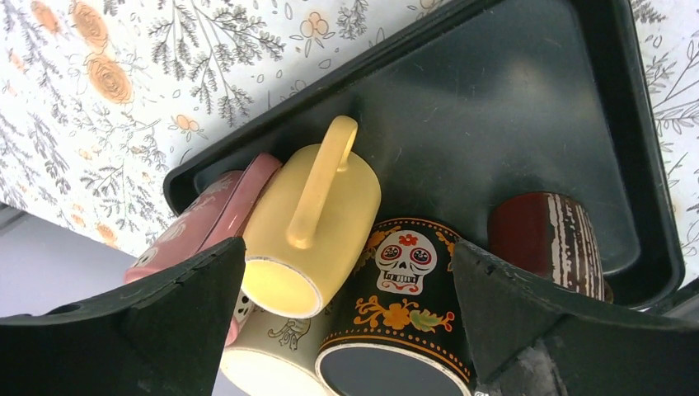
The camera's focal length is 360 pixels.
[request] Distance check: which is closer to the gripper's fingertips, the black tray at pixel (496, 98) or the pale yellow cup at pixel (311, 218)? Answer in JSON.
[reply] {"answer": "pale yellow cup"}
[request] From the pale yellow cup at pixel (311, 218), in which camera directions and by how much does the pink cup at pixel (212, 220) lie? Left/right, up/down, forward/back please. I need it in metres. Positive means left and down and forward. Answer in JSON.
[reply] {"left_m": 0.072, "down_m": 0.004, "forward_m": 0.044}
